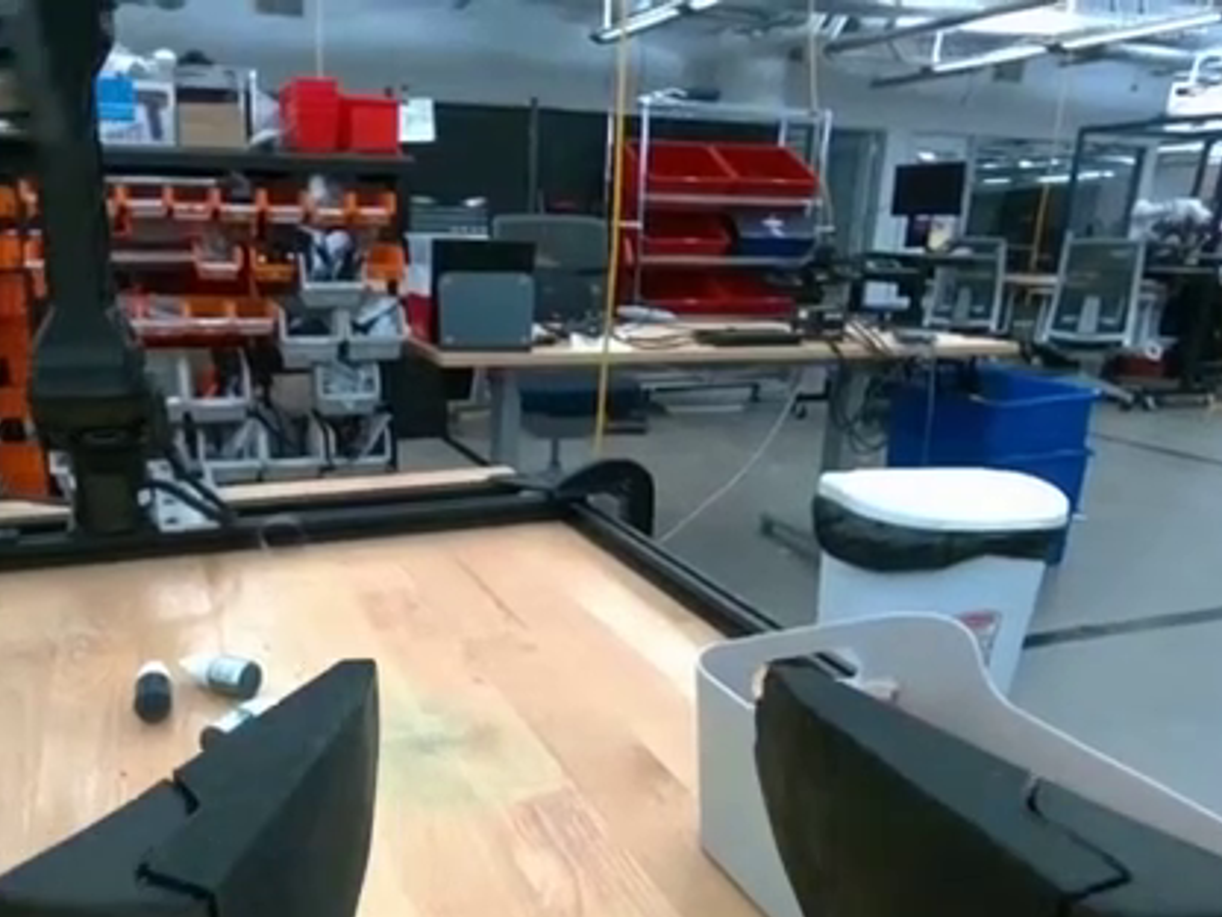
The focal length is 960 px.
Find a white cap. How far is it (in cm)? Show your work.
Position in the image: (920, 498)
Edges: (832, 499), (1067, 499)
Size in pixels = 1067 - 832 = 235 px
True size ≈ 43.9 cm
Distance from the camera = focal length × true size / size in pixels = 960 × 43.9 / 235 = 179.3 cm
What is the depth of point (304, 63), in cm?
416.8
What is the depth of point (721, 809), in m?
0.374
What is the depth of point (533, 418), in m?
2.696
